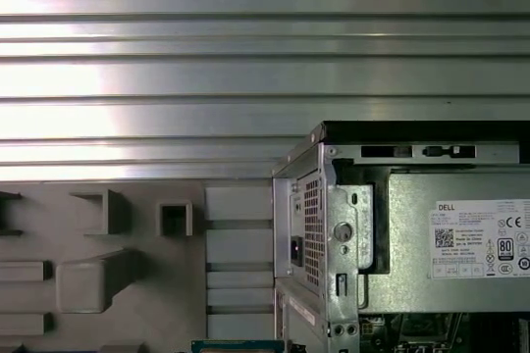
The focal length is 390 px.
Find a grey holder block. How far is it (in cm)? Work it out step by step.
Position in the image: (88, 282)
Edge pixels: (92, 258), (103, 311)
Size in pixels = √((103 - 92)² + (311 - 258)²) = 54 px
Real size ≈ 3.1 cm
Depth = focal length × real size / size in pixels = 390 × 3.1 / 54 = 22.4 cm
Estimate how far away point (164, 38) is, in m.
0.37
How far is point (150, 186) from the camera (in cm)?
36.3
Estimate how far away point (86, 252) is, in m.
0.36
